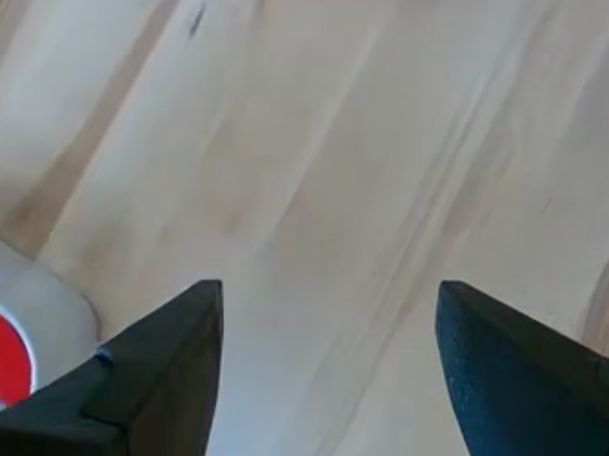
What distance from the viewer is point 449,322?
10.1 centimetres

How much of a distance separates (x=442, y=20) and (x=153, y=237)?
162 millimetres

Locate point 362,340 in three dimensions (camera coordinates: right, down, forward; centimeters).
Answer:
(2.5, 4.9, 26.2)

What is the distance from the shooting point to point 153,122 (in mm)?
263

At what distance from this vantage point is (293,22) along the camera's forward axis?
0.263 m

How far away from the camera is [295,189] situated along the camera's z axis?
263 millimetres

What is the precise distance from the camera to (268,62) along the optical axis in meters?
0.263

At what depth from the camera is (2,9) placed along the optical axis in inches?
10.41

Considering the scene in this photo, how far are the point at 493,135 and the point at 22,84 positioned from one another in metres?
0.215

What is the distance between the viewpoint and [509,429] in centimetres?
8.2

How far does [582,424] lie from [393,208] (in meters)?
0.198

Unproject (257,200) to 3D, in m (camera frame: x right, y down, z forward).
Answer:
(-0.021, -0.012, 0.263)

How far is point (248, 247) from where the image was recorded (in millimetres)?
263

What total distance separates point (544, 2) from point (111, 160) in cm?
20.7

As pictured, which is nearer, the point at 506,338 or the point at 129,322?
the point at 506,338

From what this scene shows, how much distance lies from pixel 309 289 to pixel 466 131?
3.88 inches

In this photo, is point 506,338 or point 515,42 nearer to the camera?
point 506,338

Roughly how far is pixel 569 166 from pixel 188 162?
0.556 ft

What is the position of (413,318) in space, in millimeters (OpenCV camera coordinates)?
(48, 40, 262)

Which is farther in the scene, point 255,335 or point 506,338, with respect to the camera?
point 255,335

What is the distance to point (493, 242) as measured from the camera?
0.858 feet
